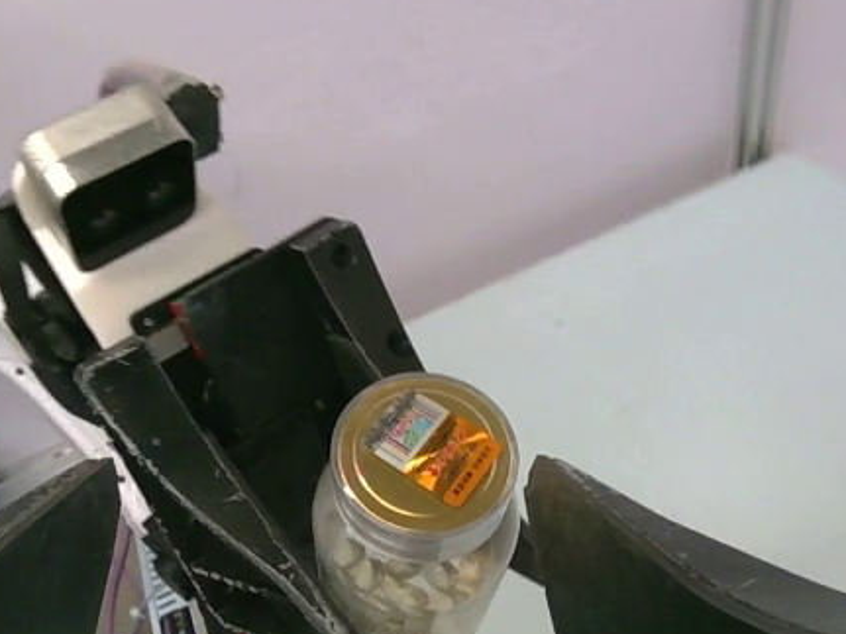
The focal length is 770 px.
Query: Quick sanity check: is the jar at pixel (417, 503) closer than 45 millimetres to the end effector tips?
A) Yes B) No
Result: A
